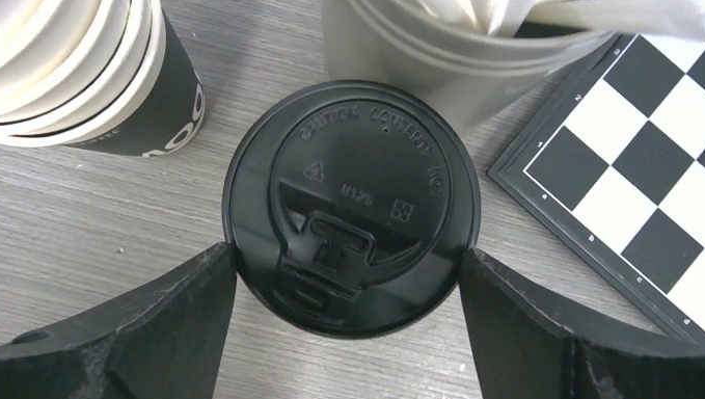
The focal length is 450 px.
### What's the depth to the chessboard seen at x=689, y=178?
Depth: 25.3cm.

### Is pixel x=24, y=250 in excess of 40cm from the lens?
Nope.

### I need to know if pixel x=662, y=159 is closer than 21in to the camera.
Yep.

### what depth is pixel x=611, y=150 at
Roughly 25.3cm.

